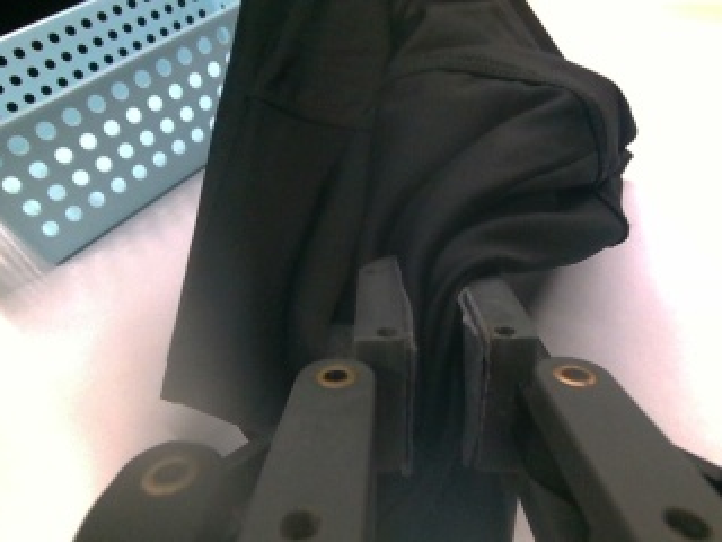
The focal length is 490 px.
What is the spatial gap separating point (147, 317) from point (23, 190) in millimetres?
101

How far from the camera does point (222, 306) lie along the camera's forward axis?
15.3 cm

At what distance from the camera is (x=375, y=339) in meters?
0.08

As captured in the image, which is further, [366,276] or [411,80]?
[411,80]

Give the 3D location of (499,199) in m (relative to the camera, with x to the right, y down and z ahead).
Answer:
(0.030, -0.015, 0.106)

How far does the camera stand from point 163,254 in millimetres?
286

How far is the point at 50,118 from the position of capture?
0.866 feet

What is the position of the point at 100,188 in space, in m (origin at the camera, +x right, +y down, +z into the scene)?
(-0.155, -0.049, 0.297)

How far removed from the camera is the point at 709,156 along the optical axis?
23.7 centimetres

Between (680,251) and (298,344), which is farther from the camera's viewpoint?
(680,251)

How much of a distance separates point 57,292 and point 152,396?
115 millimetres

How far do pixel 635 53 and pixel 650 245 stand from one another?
0.606 ft

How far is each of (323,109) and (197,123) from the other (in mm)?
201

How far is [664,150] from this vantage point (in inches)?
9.75

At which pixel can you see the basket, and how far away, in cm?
[73, 125], 27.3 cm

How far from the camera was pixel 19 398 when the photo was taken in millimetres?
235

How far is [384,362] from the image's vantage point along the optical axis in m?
0.08

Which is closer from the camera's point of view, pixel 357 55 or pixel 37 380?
pixel 357 55

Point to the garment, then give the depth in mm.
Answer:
(445, 145), 119 mm
